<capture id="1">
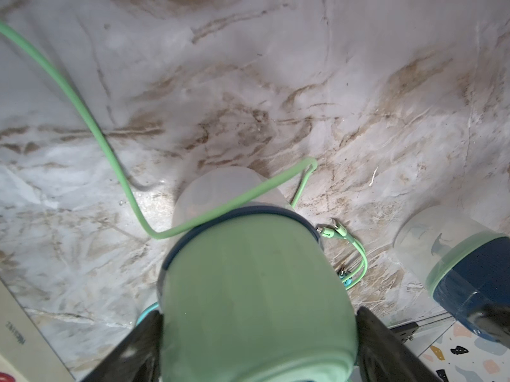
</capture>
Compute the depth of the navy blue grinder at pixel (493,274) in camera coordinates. The camera is 0.176 m from the navy blue grinder at pixel (493,274).
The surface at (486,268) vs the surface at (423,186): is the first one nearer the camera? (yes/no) yes
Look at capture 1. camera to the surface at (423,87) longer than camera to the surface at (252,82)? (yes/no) yes
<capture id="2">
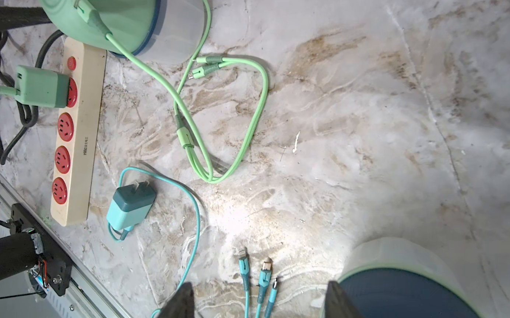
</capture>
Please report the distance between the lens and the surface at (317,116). The camera is 0.210 m from the surface at (317,116).
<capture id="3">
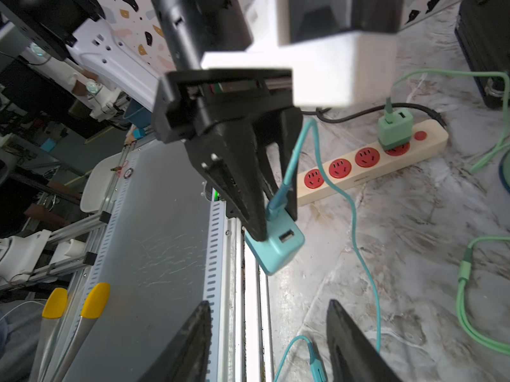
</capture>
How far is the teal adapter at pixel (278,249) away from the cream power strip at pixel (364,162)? ~0.259 m
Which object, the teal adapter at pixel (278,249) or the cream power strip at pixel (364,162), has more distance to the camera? The cream power strip is the farther one.
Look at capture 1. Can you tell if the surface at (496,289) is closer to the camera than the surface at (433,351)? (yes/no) yes
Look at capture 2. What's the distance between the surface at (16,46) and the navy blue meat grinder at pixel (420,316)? The distance is about 0.660 m.
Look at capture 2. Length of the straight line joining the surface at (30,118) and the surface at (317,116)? Roughly 0.503 m in a straight line.
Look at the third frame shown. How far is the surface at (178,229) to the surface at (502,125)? They're about 0.605 m apart.
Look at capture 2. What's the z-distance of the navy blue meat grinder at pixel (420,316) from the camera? Close to 0.105 m.
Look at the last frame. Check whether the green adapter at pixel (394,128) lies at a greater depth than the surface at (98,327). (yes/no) no
